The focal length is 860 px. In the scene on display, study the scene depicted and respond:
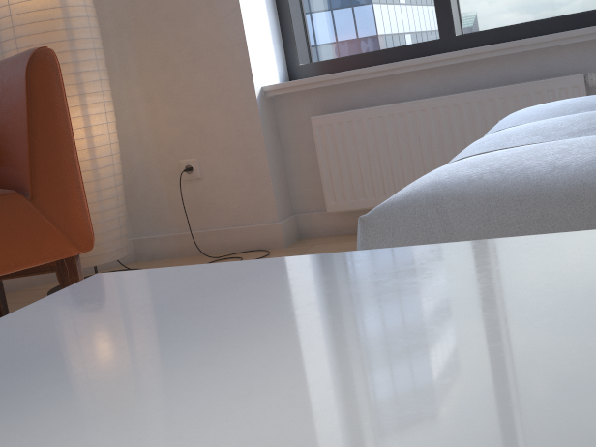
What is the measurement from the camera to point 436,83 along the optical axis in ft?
9.89

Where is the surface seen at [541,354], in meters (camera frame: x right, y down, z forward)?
(0.11, 0.06, 0.40)

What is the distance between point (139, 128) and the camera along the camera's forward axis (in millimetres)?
3320

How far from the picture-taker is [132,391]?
0.45 metres

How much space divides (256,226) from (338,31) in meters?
0.87

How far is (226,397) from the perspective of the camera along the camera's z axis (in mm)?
418

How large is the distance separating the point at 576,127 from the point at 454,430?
1.21m

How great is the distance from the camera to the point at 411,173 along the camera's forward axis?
3008 millimetres

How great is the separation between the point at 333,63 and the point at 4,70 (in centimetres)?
146

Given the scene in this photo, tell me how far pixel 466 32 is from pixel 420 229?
2.33 m

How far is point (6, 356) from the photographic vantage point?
56 centimetres

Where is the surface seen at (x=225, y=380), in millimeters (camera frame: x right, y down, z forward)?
(-37, 80, 442)

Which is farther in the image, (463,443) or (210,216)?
(210,216)

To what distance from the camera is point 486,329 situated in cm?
45

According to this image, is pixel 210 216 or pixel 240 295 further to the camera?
pixel 210 216

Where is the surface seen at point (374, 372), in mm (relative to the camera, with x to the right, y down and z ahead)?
(37, 71, 417)

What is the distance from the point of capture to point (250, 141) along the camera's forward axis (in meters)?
3.16

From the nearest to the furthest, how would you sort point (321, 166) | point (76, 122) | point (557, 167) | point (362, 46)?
point (557, 167) → point (76, 122) → point (321, 166) → point (362, 46)

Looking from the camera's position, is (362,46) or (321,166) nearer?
(321,166)

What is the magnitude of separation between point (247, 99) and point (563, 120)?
1739 millimetres

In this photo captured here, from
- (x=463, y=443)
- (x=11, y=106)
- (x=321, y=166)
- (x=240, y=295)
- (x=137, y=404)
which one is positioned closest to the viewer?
(x=463, y=443)

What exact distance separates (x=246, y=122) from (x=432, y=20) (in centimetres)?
83

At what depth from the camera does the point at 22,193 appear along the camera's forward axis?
2143 millimetres
